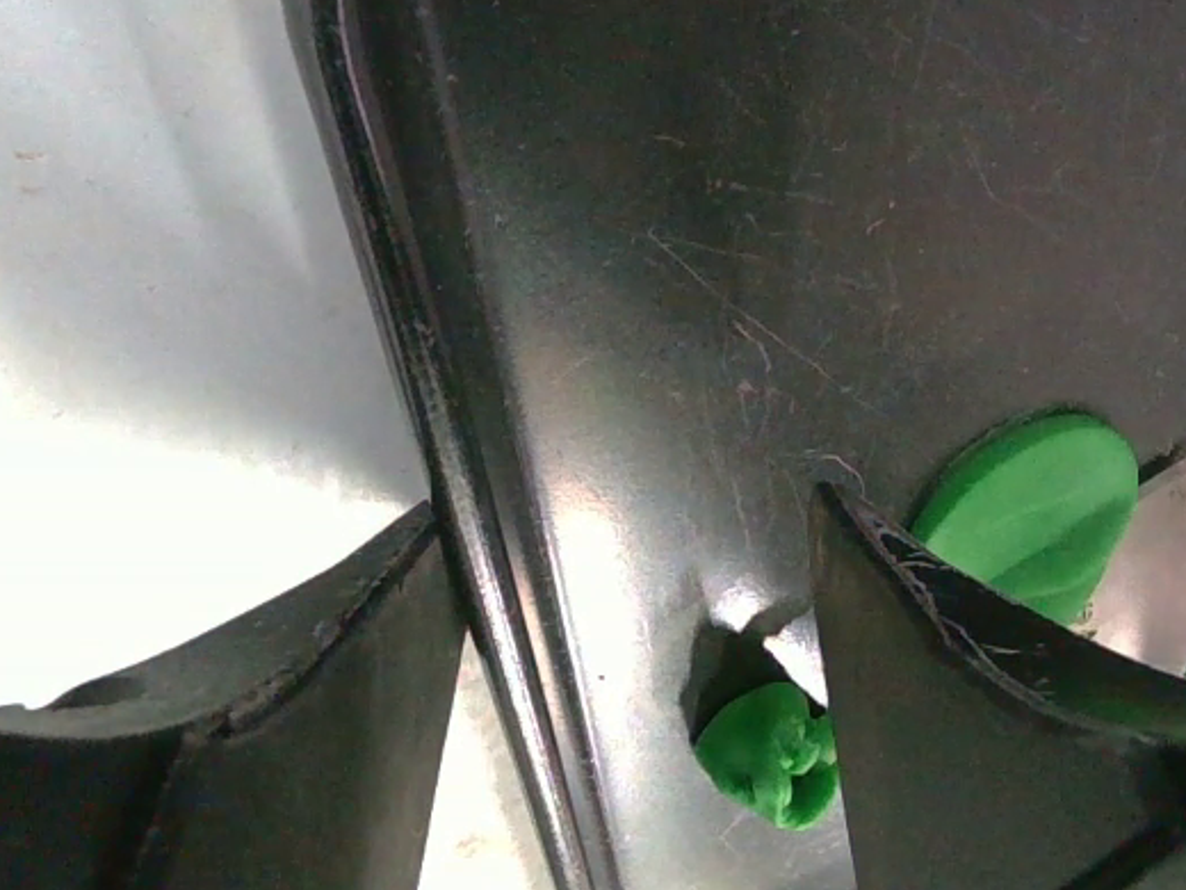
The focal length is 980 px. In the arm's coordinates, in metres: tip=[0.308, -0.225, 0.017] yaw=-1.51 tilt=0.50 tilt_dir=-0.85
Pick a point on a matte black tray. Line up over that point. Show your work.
Matte black tray: pixel (870, 142)
Going straight down, the gripper lands at: (613, 467)
Error right in the picture ~ 0.042 m
Error up in the picture ~ 0.048 m
Picture right, in the arm's axes = (cos(yaw), sin(yaw)) = (cos(-1.51), sin(-1.51)) = (0.061, -0.998)
Picture up, in the arm's axes = (-sin(yaw), cos(yaw)) = (0.998, 0.061)
Move = error right * picture right + error up * picture up = 0.042 * (0.061, -0.998) + 0.048 * (0.998, 0.061) = (0.050, -0.039) m
Goal = tip + move = (0.308, -0.225) + (0.050, -0.039) = (0.358, -0.264) m
Length of the move = sqrt(0.050**2 + (-0.039)**2) = 0.063 m
Lined up already (within 0.02 m)? 0.063 >= 0.02, so no
